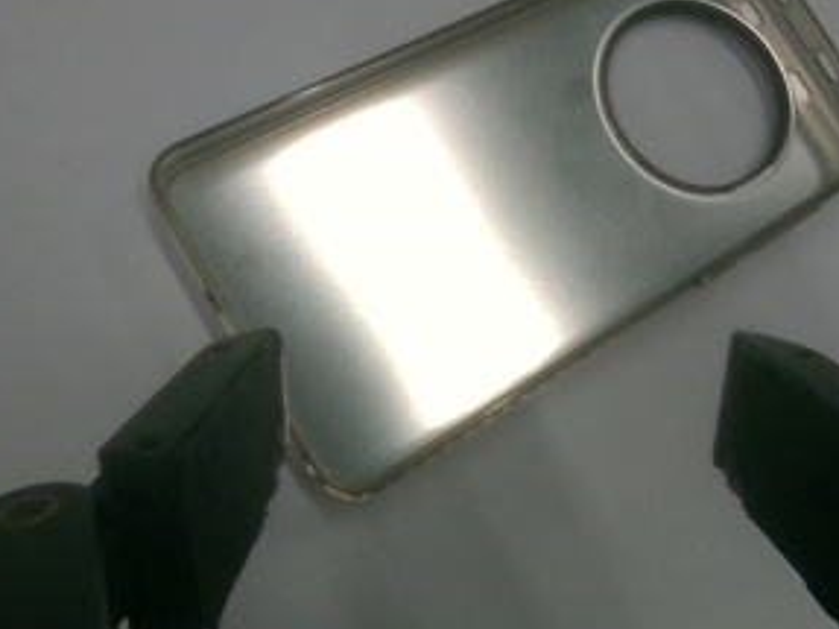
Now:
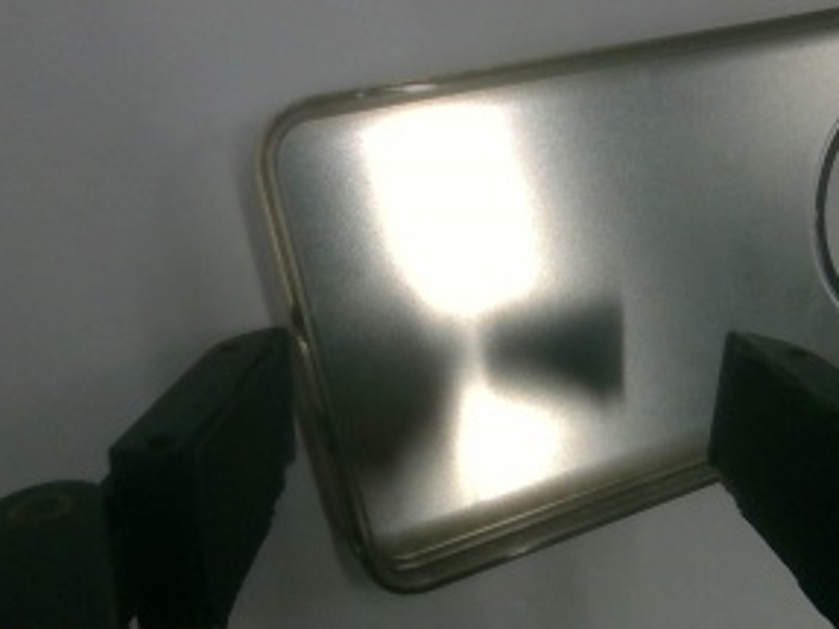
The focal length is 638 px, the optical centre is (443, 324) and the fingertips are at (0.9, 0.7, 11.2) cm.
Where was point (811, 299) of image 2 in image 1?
[638, 189]
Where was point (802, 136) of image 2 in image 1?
[572, 76]
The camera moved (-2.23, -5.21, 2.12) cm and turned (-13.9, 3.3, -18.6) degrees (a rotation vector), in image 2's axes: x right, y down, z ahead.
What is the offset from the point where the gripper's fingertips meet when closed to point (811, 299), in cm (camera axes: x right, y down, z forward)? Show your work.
In image 1: (638, 189)
Lens distortion: small
With the camera's turn undone = (638, 189) rotated by (13.9, -3.3, 18.6) degrees = (671, 92)
Shift in y = 92 - 299 = -207 px
Pixels from centre = 92 - 324 = -232 px
Depth = (focal length * move down - pixels from centre * move ahead) / shift = (638 * (-5.21) - (-232) * 2.12) / (-207) = (-3323.98 - (-491.84)) / (-207) = -2832.14 / (-207) = 13.7 cm
Right of the camera = (x - centre x) * depth / focal length = (811 - 443) * 13.7 / 638 = 7.9 cm
Down from the camera = (y - centre y) * depth / focal length = (299 - 324) * 13.7 / 638 = -0.5 cm
Offset = (right, down, depth) - fingertips = (7.9, -0.5, 13.7) - (0.9, 0.7, 11.2) = (7.0, -1.2, 2.5) cm
If I closed now, would that point be between the fingertips? no
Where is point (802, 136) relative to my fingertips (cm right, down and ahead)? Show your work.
In image 1: (572, 76)
Lens distortion: small
With the camera's turn undone = (572, 76) rotated by (13.9, -3.3, 18.6) degrees = (655, -59)
Shift in y = -59 - 136 = -195 px
Pixels from centre = -59 - 324 = -383 px
Depth = (focal length * move down - pixels from centre * move ahead) / shift = (638 * (-5.21) - (-383) * 2.12) / (-195) = (-3323.98 - (-811.96)) / (-195) = -2512.02 / (-195) = 12.9 cm
Right of the camera = (x - centre x) * depth / focal length = (802 - 443) * 12.9 / 638 = 7.3 cm
Down from the camera = (y - centre y) * depth / focal length = (136 - 324) * 12.9 / 638 = -3.8 cm
Offset = (right, down, depth) - fingertips = (7.3, -3.8, 12.9) - (0.9, 0.7, 11.2) = (6.4, -4.5, 1.7) cm
If I closed now, would that point be between the fingertips? no
